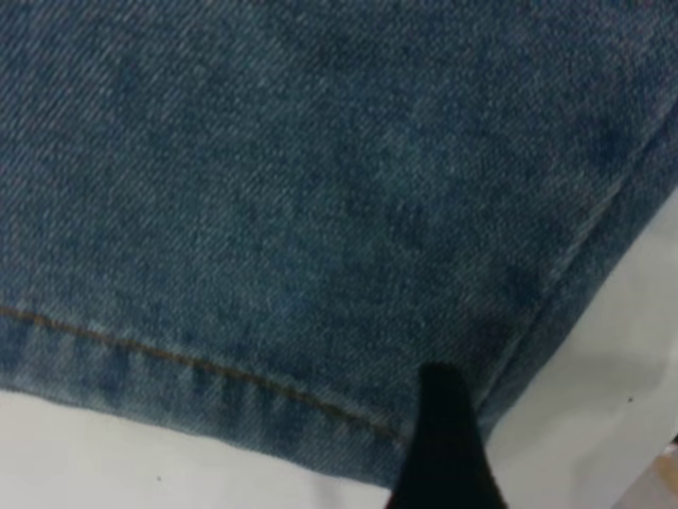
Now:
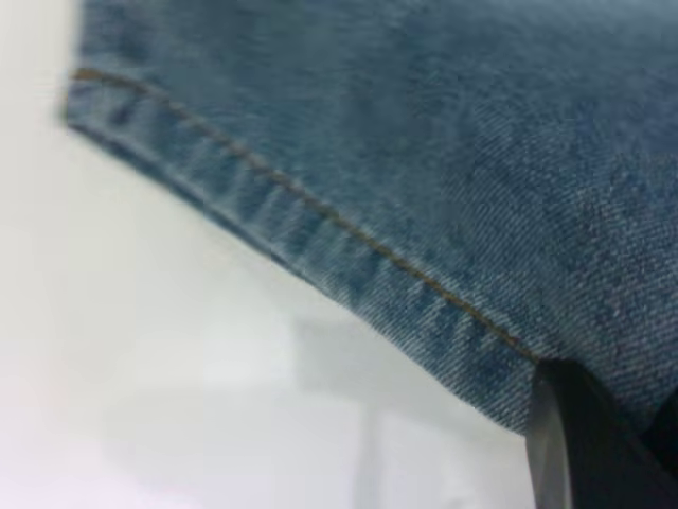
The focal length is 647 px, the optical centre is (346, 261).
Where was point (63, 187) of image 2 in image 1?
out of view
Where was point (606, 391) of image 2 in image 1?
on the gripper
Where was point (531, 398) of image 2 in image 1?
on the gripper
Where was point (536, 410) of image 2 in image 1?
on the gripper
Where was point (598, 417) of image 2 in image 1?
on the gripper
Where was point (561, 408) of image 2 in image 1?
on the gripper
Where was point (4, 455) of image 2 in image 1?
out of view
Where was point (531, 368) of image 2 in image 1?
moved
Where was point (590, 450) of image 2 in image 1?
on the gripper
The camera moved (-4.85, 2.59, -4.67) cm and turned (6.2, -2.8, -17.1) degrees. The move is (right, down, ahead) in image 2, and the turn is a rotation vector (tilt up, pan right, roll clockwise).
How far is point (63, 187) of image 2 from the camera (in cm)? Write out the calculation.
In image 1: out of view, so can't triangulate
Estimated depth ≈ 20.0 cm
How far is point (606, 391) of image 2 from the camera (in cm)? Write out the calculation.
In image 1: it moves with the camera, so can't triangulate
Estimated depth ≈ 11.4 cm
